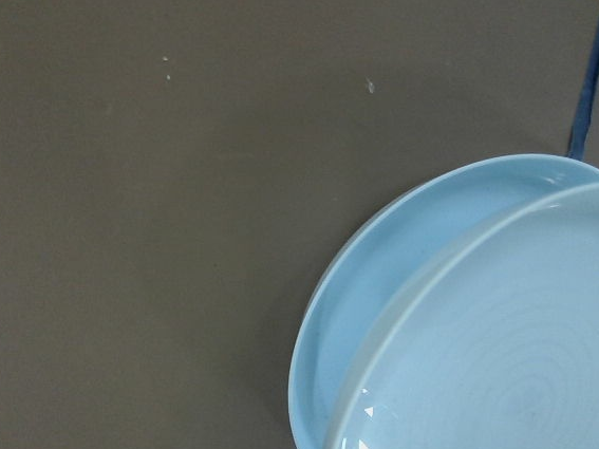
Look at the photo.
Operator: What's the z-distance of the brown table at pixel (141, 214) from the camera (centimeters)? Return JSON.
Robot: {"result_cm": 18.3}
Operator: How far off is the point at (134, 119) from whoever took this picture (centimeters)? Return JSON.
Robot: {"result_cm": 17.4}
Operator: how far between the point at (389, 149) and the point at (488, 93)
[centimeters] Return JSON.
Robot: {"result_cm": 4.8}
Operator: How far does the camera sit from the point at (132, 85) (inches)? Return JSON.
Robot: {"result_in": 6.7}
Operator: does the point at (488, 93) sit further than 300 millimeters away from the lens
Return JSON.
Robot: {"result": false}
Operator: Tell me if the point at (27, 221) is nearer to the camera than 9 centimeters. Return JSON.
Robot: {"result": false}
